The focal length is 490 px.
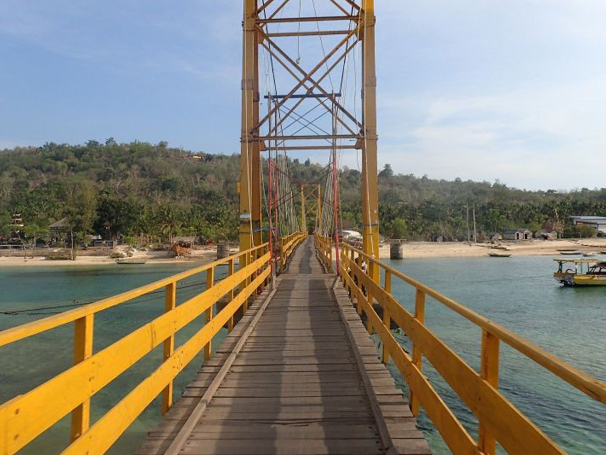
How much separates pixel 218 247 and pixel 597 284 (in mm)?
33304

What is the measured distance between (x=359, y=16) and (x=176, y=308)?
9927 mm

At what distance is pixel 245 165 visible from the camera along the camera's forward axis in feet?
36.8

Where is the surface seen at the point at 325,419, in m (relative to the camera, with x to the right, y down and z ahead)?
(0.18, 1.50, 3.89)

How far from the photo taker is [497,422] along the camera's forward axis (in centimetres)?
229

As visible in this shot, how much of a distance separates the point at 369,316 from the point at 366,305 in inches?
11.7

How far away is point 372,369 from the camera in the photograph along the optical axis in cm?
504

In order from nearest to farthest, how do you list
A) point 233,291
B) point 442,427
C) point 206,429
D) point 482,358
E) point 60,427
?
point 482,358, point 442,427, point 206,429, point 233,291, point 60,427

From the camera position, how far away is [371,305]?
23.1 feet

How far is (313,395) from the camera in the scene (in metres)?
4.44

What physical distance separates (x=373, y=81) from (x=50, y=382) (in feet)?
34.4

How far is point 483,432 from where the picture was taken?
8.08 feet

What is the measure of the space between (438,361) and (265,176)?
2990cm

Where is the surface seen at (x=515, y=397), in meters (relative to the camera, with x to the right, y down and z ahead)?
(4.46, 3.58, 10.49)

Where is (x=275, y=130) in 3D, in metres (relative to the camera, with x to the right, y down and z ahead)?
(-0.66, -2.31, 11.72)

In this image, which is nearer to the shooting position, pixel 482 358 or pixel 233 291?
pixel 482 358

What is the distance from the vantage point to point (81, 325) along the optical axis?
2494 millimetres

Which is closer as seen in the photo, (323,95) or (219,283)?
(219,283)

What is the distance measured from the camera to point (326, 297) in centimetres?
1046

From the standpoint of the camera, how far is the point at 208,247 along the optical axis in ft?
252

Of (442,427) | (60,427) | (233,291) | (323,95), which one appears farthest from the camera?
(323,95)

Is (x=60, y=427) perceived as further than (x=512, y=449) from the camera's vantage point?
Yes

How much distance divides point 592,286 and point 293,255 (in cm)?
2268
